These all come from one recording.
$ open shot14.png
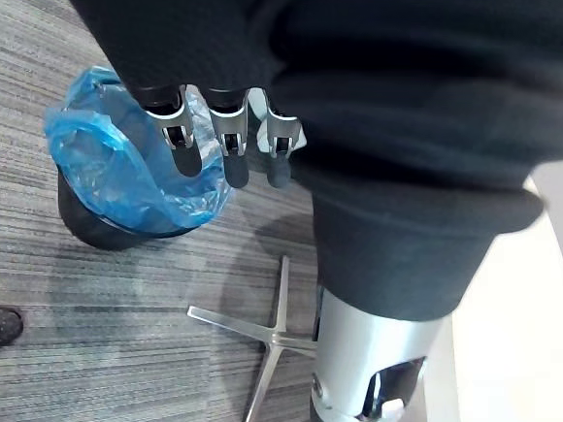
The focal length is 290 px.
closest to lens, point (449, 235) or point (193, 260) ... point (449, 235)
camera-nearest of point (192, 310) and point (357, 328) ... point (357, 328)
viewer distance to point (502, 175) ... 62 millimetres
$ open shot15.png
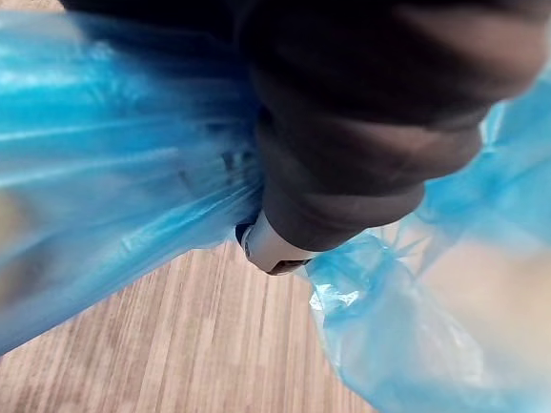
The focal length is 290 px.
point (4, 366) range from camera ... 415 millimetres
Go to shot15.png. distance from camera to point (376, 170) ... 81 millimetres
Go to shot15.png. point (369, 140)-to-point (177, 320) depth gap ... 551 millimetres
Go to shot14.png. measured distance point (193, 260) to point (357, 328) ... 715 millimetres
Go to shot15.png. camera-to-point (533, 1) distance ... 51 millimetres
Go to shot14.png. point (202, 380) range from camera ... 686 millimetres
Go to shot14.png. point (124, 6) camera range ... 69 millimetres
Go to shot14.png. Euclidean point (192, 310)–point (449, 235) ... 741 millimetres
